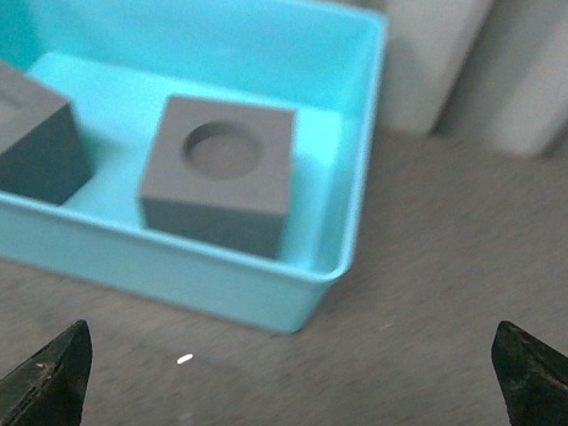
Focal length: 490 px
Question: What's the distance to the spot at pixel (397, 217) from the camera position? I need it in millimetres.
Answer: 400 millimetres.

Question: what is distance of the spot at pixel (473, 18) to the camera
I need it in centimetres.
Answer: 37.2 centimetres.

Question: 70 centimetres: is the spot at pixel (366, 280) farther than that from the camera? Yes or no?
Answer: No.

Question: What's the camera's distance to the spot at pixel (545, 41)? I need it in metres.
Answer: 0.395 metres.

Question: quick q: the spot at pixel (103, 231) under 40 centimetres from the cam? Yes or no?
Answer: Yes.

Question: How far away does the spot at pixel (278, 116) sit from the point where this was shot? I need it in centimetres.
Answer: 33.6 centimetres.

